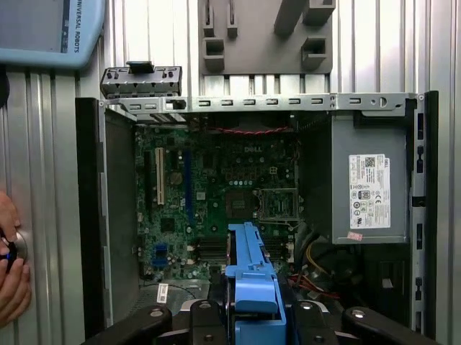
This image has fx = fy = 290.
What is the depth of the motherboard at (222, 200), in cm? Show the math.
Real size ≈ 25.0 cm
Edges: (137, 203), (302, 199)
Size in the image = sqrt((302 - 137)^2 + (203 - 199)^2) = 165 px
Distance = focal length * real size / size in the image = 290 * 25.0 / 165 = 43.9 cm
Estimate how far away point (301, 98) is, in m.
0.278
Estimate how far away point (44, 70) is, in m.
0.451
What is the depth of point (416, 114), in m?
0.283
